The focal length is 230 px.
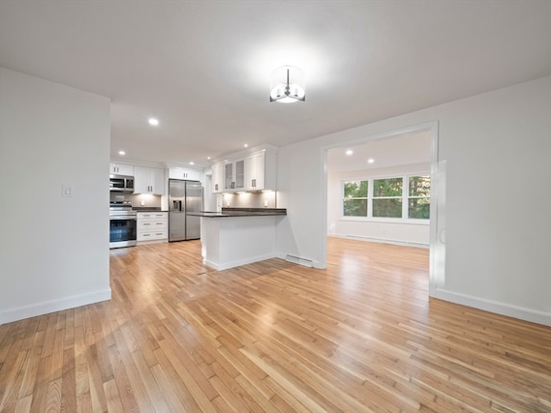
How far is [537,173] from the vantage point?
2198 mm

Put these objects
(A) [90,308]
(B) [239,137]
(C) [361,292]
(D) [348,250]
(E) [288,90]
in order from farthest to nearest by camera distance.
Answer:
(D) [348,250]
(B) [239,137]
(C) [361,292]
(A) [90,308]
(E) [288,90]

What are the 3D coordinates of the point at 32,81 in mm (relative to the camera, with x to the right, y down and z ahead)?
(-2392, -1230, 2235)

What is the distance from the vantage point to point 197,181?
7.46 m

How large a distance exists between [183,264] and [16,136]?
9.27 ft

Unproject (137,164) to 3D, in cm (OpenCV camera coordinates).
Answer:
(-392, -119, 645)

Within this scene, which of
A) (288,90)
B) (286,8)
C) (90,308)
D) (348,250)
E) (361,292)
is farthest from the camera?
(348,250)

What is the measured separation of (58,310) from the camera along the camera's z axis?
2347mm

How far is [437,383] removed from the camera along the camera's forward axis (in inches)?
56.1

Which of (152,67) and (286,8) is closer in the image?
(286,8)

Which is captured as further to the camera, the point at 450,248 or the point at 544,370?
the point at 450,248

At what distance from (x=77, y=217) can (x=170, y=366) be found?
195 centimetres

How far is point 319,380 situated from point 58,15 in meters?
2.94

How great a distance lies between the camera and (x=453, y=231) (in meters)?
2.67

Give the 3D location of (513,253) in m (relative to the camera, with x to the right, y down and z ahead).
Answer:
(2.47, 0.49, 2.32)

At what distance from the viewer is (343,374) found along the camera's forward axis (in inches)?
58.9

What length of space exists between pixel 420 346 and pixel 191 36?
2.99 m

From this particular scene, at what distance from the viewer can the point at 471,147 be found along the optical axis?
2.54 m

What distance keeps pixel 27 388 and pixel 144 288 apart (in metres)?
1.67

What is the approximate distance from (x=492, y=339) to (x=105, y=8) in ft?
12.5

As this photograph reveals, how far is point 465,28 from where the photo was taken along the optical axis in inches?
61.1

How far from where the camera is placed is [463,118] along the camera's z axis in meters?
2.59

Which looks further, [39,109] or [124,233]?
[124,233]
